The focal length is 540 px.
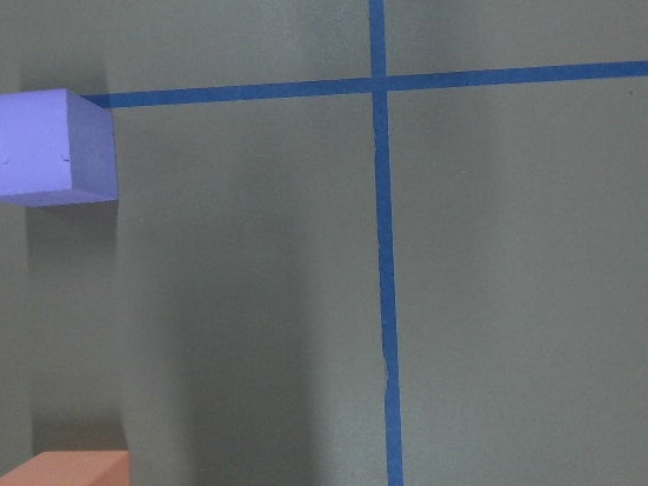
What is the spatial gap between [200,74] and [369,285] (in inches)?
7.32

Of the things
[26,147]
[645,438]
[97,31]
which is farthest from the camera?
[97,31]

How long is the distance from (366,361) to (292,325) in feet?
0.182

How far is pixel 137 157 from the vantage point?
37.6 cm

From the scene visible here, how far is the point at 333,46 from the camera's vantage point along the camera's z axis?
36.9cm

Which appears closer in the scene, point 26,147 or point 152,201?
point 26,147

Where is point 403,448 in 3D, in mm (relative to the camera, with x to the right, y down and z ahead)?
(53, 137, 363)

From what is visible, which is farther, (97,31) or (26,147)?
(97,31)

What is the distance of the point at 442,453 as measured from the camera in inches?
14.21

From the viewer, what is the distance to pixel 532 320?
1.175 feet

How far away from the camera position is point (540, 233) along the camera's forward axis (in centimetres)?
35.9

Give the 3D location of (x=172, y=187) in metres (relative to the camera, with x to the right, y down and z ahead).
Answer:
(-0.104, -0.038, 0.375)

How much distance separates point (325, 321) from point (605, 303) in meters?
0.185

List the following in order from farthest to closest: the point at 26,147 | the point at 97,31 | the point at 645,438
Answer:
1. the point at 97,31
2. the point at 645,438
3. the point at 26,147

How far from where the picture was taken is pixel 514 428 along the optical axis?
0.358 metres

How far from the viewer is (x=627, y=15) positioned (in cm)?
35.6

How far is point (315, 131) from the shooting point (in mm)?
369

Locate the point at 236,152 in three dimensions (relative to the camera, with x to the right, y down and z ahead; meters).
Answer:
(-0.060, -0.062, 0.372)

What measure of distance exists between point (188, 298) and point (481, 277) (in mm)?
198

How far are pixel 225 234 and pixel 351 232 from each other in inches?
3.38

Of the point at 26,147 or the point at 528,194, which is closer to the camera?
the point at 26,147

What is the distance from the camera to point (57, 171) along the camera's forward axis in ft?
1.039

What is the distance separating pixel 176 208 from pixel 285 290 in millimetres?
93
